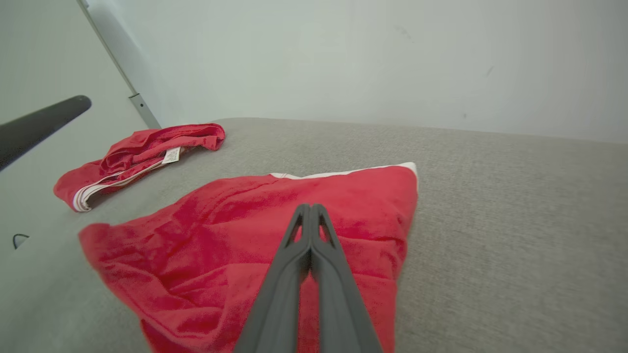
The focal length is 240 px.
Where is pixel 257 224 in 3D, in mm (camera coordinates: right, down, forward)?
(-36, 19, 157)

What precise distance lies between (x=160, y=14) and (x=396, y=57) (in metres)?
0.790

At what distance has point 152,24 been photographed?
817mm

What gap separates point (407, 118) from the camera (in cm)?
57.0

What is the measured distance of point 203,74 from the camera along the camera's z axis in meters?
0.841

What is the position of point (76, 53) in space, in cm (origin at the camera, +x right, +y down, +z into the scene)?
(-80.5, -48.3, 77.3)

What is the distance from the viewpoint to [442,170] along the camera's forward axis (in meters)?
0.224

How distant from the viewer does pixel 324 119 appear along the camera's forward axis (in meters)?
0.698

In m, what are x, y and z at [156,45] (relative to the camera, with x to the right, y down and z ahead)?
(-0.588, -0.562, 0.876)

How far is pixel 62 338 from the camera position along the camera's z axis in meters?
0.184

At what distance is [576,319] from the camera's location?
4.47 inches

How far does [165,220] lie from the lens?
17.7 centimetres

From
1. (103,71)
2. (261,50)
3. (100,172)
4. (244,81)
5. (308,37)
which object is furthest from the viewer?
(103,71)

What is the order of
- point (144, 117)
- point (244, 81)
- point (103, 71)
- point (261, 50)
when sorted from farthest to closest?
point (144, 117) → point (103, 71) → point (244, 81) → point (261, 50)

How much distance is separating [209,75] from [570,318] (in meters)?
0.992

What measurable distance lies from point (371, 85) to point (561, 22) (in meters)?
0.332

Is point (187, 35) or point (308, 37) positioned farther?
point (187, 35)

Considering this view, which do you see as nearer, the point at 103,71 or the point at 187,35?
the point at 187,35

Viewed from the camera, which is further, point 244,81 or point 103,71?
point 103,71

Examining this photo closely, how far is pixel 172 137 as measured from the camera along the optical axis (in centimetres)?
41.6

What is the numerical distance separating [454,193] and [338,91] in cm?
50.0

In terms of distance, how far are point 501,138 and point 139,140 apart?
0.530m

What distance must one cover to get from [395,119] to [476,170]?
1.341ft
